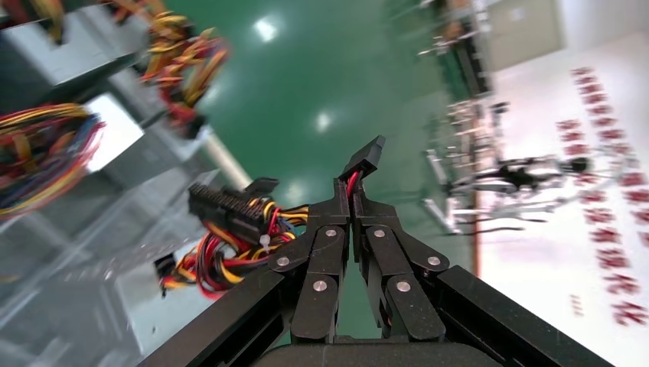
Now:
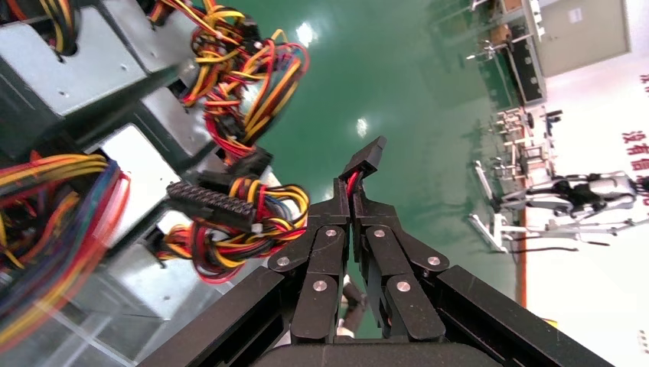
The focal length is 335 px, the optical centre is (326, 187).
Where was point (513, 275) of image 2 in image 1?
[468, 256]
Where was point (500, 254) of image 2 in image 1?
[454, 236]
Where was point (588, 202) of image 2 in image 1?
[524, 183]
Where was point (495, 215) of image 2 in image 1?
[447, 200]
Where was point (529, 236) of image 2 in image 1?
[480, 219]
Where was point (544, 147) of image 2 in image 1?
[492, 136]
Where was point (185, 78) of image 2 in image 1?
[142, 62]
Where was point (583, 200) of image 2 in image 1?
[521, 182]
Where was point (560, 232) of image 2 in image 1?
[505, 212]
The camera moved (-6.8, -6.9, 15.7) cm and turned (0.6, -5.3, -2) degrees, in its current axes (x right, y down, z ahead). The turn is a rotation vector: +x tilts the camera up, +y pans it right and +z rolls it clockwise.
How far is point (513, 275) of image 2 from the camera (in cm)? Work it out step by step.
Same point in image 1: (468, 256)
Lens distortion: small
Corrected for the turn = (468, 256) rotated by (-0.6, 5.3, 2) degrees = (504, 269)
Shift in x = 504 - 513 = -9 px, too small to triangulate
Depth ≈ 476.7 cm
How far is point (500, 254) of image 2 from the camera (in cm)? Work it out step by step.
Same point in image 1: (454, 236)
Lens distortion: small
Corrected for the turn = (454, 236) rotated by (-0.6, 5.3, 2) degrees = (489, 247)
Shift in x = 489 - 500 = -11 px
Pixels from centre = 489 - 326 = 163 px
Depth = (focal length * move right - pixels from centre * move ahead) / shift = (335 * (-6.8) - 163 * 15.7) / (-11) = (-2278 - 2559.1) / (-11) = -4837.1 / (-11) = 439.7 cm
